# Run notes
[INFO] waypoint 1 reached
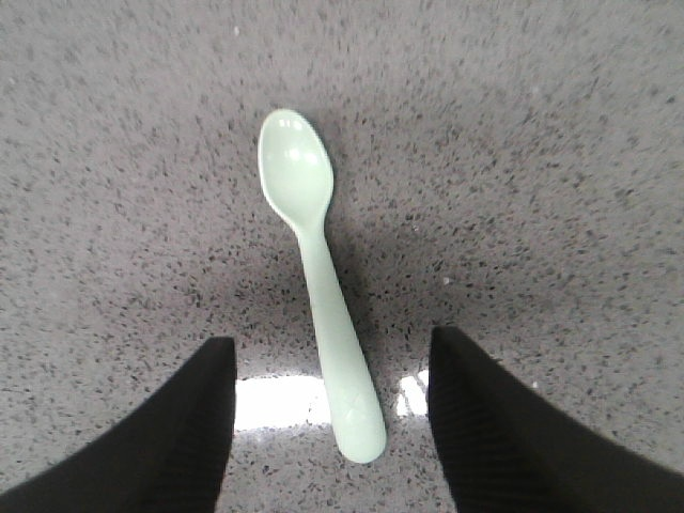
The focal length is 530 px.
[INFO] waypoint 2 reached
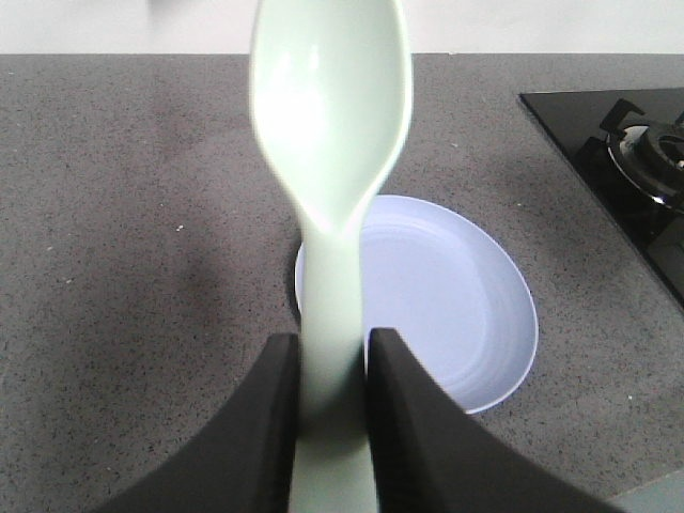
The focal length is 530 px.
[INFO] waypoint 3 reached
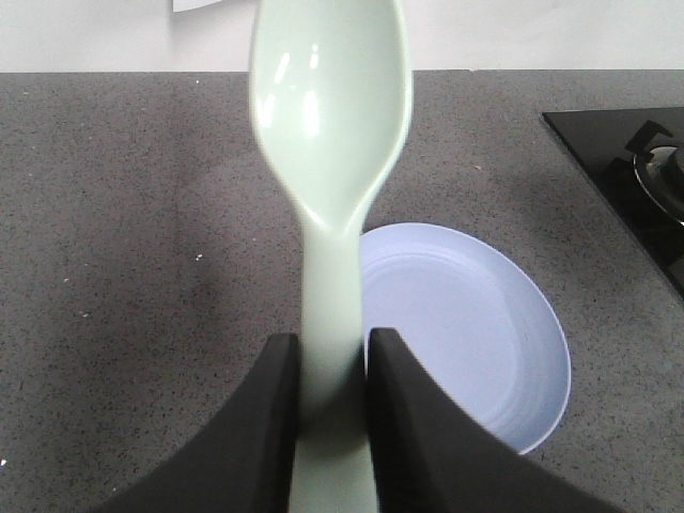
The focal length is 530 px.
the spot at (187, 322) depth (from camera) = 433 millimetres
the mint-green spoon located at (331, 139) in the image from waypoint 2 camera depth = 131 millimetres
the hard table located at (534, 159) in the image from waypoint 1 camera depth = 235 millimetres
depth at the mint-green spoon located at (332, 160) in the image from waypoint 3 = 129 millimetres
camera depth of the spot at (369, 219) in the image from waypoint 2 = 523 millimetres
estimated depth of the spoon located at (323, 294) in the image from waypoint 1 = 226 millimetres
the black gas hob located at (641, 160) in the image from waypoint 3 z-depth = 683 millimetres
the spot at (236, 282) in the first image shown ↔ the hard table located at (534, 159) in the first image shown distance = 145 millimetres
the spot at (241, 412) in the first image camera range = 232 millimetres
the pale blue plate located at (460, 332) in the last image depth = 476 millimetres
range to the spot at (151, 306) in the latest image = 435 millimetres
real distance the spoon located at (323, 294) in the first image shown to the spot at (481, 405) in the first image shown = 140 millimetres
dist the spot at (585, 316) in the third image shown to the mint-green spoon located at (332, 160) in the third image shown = 482 millimetres
